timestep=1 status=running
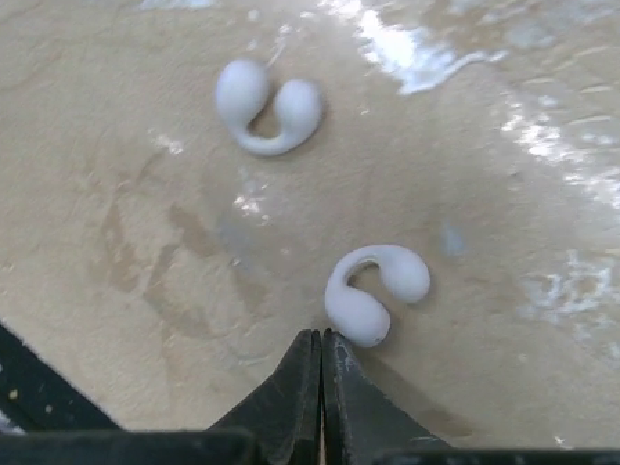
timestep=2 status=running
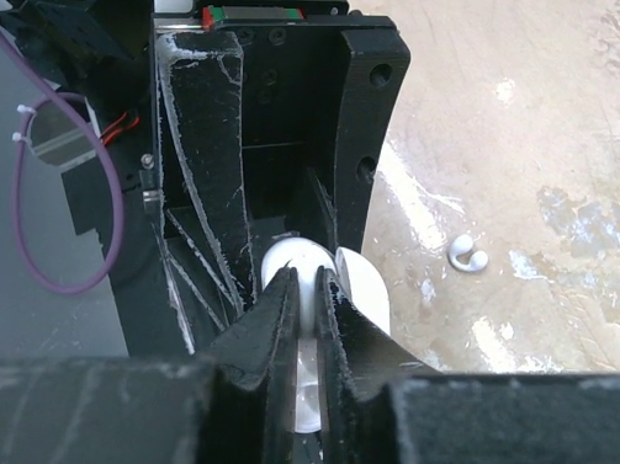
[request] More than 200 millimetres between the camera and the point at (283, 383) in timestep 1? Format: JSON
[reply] {"answer": false}
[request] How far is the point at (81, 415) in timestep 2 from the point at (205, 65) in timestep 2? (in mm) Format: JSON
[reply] {"answer_mm": 110}
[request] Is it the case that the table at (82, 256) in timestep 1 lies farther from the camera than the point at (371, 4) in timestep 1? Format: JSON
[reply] {"answer": true}
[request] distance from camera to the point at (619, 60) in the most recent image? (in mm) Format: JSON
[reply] {"answer_mm": 376}
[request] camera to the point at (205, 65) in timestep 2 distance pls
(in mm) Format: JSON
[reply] {"answer_mm": 126}
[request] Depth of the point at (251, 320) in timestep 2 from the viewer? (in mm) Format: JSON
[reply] {"answer_mm": 100}
